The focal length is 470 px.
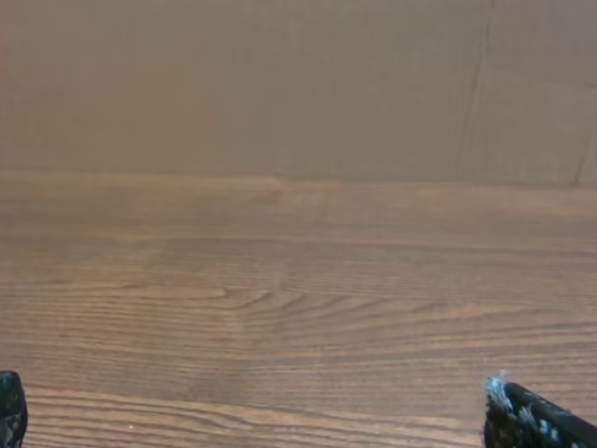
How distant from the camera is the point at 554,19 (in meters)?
0.536

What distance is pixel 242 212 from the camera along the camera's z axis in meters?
0.538

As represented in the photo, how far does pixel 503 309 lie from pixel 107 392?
310 mm

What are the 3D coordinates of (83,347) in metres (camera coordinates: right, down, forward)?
(-0.162, 0.093, 0.341)

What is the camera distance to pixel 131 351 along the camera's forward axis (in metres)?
0.339

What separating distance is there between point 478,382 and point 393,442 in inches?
3.24

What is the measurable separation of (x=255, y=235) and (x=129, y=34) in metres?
0.299

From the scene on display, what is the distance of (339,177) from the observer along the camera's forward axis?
2.072 ft

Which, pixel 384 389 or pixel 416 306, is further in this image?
pixel 416 306

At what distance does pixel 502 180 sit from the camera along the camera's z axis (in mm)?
625

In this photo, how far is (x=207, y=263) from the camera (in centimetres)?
44.4

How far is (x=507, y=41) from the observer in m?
0.548

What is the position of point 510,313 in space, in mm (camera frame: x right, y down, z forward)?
(170, 73, 390)

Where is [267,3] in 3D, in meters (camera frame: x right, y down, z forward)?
(-0.037, -0.251, 0.540)

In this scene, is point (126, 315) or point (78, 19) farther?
point (78, 19)

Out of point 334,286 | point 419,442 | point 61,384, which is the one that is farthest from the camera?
point 334,286

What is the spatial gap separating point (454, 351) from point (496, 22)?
0.383m

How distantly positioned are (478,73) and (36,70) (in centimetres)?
54.9

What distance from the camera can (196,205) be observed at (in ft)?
1.821

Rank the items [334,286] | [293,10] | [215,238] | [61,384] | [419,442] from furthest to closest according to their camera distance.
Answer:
[293,10] > [215,238] > [334,286] > [61,384] > [419,442]

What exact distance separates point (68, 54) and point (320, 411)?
0.530m

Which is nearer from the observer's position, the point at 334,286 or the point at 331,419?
the point at 331,419

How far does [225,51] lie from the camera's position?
0.567 meters
